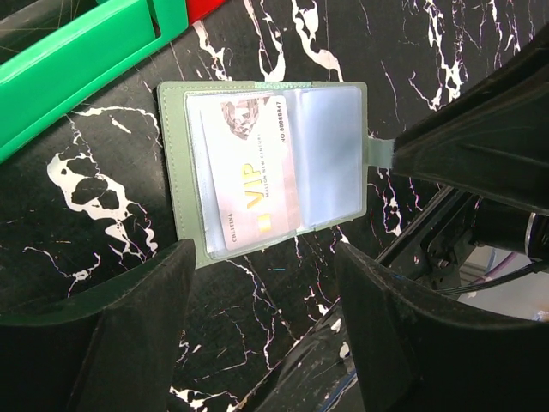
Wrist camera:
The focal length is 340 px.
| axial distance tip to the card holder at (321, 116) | 11 centimeters |
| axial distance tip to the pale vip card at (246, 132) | 8 centimeters |
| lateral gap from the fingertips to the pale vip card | left by 1 centimeter |
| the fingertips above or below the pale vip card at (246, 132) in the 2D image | below |
